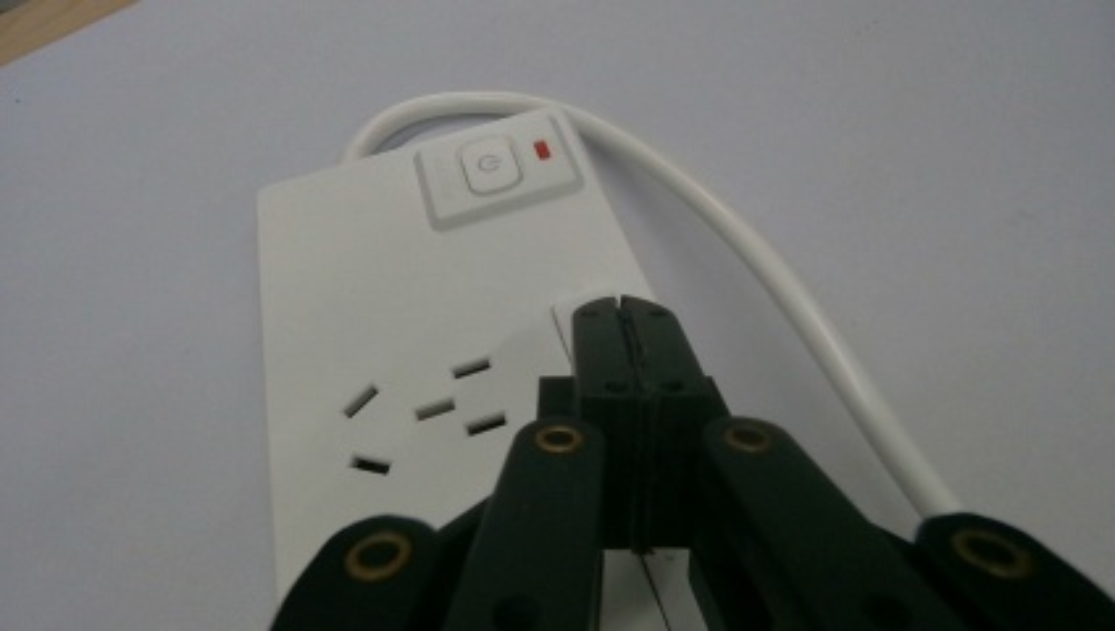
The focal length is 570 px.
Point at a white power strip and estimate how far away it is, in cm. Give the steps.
Pixel: (427, 277)
Edge pixels: (266, 392), (646, 284)
Span in the image = √((646 − 266)² + (392 − 284)²) = 395 px
Actual span ≈ 8.4 cm
Distance from the camera = focal length × actual span ÷ span in the image = 570 × 8.4 ÷ 395 = 12.1 cm
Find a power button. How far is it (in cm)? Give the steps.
Pixel: (493, 174)
Edge pixels: (465, 173), (512, 158)
Span in the image = √((512 − 465)² + (173 − 158)²) = 49 px
Actual span ≈ 1.3 cm
Distance from the camera = focal length × actual span ÷ span in the image = 570 × 1.3 ÷ 49 = 15.1 cm
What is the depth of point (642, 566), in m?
0.080
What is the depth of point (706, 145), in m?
0.178
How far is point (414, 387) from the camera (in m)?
0.117
